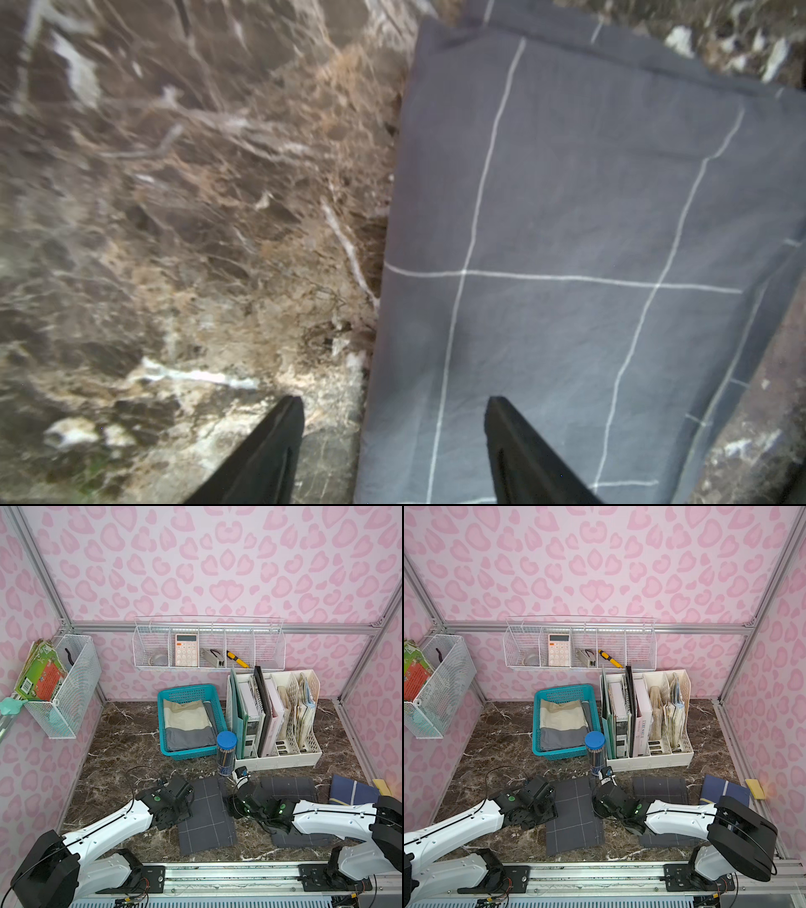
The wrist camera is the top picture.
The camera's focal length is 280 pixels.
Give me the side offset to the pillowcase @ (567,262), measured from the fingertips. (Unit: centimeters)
right: 6.7

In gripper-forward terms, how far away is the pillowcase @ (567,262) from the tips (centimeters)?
3.4

